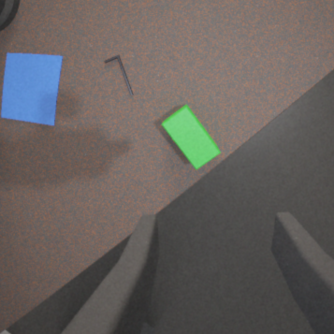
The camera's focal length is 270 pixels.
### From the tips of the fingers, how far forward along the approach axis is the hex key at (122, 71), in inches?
11.2 inches

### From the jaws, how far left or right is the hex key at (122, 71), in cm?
left: 10.2 centimetres

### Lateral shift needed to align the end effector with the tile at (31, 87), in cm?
left: 25.2 centimetres

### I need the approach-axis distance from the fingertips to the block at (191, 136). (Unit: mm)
248 millimetres

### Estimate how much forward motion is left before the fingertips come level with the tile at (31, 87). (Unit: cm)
28.5 centimetres

